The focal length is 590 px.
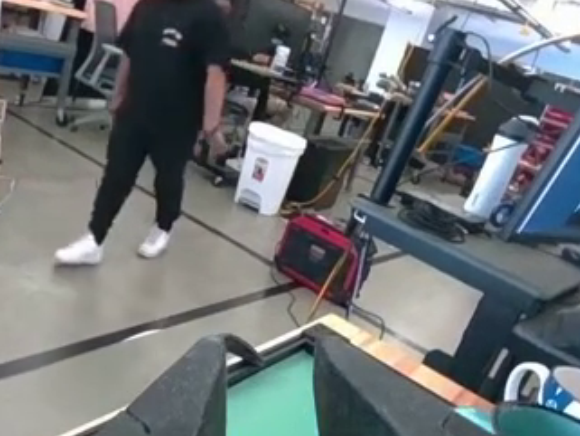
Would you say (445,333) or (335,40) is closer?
(445,333)

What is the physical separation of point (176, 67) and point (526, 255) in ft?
5.341

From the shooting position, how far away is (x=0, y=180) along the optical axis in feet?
10.697

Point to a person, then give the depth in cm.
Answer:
(150,93), 246.2 cm

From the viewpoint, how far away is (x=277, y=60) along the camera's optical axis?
14.306 ft

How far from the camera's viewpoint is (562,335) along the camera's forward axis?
1.145 metres

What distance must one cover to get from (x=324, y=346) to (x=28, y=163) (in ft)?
12.990

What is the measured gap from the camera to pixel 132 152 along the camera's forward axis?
8.360 ft

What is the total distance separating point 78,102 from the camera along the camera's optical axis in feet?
15.749

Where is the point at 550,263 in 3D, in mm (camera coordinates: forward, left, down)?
(1340, -560, 101)

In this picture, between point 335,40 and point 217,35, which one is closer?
point 217,35

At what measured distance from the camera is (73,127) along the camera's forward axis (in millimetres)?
4718

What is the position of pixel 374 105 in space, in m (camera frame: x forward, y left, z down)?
(5.039, -0.683, -0.919)

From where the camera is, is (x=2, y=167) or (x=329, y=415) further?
(x=2, y=167)

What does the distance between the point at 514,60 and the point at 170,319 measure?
1.644m

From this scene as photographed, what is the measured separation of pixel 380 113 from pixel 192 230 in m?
2.003

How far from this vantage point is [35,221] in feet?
9.464

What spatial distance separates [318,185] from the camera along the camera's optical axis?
4359 mm
